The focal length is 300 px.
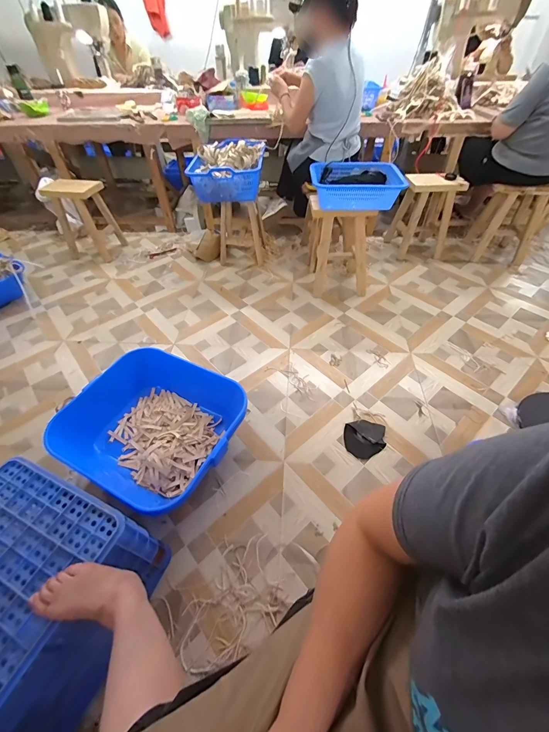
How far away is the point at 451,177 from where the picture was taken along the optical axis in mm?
1838

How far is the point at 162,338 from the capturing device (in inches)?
63.06

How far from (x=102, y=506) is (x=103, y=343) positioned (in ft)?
3.75

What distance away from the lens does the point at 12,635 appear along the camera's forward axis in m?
0.56

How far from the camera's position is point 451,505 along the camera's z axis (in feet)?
0.75

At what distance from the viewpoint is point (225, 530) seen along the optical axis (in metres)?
0.99

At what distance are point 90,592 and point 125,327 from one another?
4.480ft

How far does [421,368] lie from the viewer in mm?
1424

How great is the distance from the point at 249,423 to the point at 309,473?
1.019 ft

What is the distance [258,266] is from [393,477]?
5.037 ft

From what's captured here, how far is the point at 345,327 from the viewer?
1.65m

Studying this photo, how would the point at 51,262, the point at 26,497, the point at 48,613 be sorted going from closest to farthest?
1. the point at 48,613
2. the point at 26,497
3. the point at 51,262

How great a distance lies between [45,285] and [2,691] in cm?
211.0

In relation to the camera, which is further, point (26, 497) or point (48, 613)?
point (26, 497)

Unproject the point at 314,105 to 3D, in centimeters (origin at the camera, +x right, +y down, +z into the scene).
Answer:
(20.2, -130.5, 151.7)

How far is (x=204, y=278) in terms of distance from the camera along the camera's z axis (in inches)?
78.76

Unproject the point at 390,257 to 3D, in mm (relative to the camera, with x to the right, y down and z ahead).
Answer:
(813, -764, 2131)

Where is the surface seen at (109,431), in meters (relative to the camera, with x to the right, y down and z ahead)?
(-0.652, 0.260, 1.197)

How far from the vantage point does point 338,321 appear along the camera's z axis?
1.69 m

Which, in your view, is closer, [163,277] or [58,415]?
[58,415]

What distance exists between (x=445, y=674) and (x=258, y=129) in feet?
7.82

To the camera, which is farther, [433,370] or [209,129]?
[209,129]

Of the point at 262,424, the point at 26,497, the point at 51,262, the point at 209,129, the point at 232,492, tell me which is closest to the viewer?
the point at 26,497
